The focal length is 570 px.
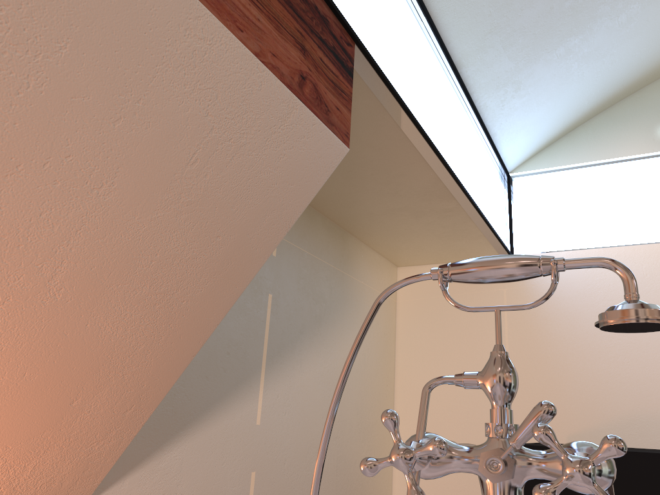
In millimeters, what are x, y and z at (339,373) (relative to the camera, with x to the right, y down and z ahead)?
(52, 569, 3152)

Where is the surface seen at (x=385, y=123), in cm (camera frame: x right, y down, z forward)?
(21, -56, 216)

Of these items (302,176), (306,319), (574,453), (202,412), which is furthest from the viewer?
(306,319)

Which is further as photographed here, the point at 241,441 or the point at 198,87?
the point at 241,441

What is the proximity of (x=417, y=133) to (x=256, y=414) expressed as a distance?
1341mm

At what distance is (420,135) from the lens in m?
2.23

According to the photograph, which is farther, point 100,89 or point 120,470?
point 120,470

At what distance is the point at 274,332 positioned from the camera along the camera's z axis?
261 cm

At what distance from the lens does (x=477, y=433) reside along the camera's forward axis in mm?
3537

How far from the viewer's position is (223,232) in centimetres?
142

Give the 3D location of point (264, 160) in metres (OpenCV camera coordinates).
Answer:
(-0.16, -0.27, 1.38)

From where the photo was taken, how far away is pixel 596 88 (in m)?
3.53

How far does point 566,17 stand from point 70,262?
2.75 metres

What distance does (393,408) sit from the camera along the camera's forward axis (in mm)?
3812

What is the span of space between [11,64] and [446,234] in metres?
2.73

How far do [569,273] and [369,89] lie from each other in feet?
7.17

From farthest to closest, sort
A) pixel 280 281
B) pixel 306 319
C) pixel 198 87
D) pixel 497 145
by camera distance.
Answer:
pixel 497 145
pixel 306 319
pixel 280 281
pixel 198 87

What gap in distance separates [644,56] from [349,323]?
239 centimetres

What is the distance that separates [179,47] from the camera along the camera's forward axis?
1.08m

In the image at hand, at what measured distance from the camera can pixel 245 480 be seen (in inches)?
92.3

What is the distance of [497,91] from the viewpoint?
3.14 metres

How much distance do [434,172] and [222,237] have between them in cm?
139

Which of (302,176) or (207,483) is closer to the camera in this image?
(302,176)
